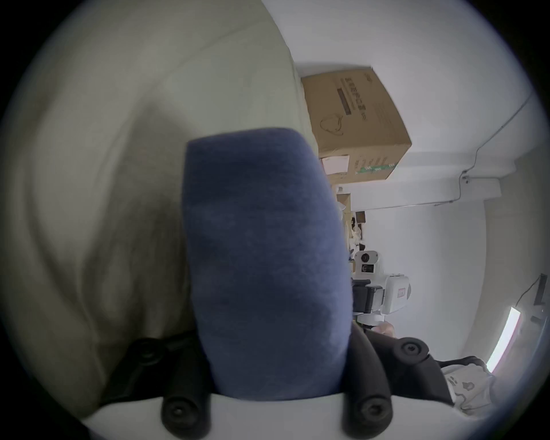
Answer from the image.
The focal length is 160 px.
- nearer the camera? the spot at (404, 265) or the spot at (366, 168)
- The spot at (366, 168) is nearer the lens.
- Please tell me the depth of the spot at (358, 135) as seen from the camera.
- That's 640 mm.
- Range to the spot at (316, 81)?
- 748 mm.
